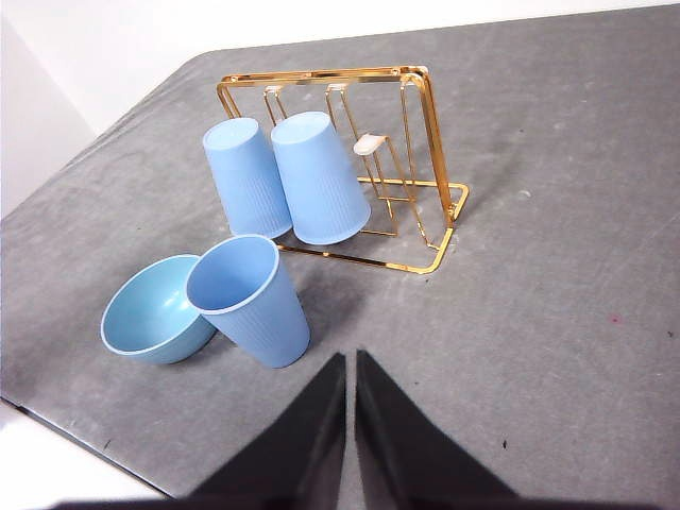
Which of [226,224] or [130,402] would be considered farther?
[226,224]

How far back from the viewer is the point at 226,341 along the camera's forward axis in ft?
1.588

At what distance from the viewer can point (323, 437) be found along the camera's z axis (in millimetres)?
83

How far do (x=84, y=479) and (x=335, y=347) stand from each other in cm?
24.9

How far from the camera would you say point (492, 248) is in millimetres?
458

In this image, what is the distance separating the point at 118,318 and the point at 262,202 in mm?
189

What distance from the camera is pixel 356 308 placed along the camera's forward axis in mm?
461

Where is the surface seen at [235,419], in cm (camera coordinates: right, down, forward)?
(-9.9, 14.5, 41.9)

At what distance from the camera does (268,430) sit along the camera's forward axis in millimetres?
84

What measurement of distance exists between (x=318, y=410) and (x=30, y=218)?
35.44 inches

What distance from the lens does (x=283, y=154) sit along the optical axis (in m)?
0.426

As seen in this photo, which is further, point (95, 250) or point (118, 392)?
point (95, 250)

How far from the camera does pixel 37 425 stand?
19.16 inches

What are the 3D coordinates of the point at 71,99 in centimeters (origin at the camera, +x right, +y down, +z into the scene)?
(-82.0, -45.8, 142.7)

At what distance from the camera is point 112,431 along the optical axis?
45.1 centimetres

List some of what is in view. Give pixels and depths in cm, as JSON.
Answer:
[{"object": "cup", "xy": [250, 301], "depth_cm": 35.6}, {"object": "bowl", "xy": [154, 310], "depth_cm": 51.3}, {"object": "grey table", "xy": [553, 288], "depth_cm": 40.8}]

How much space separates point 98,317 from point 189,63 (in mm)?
722

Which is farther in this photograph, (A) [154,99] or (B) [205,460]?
(A) [154,99]
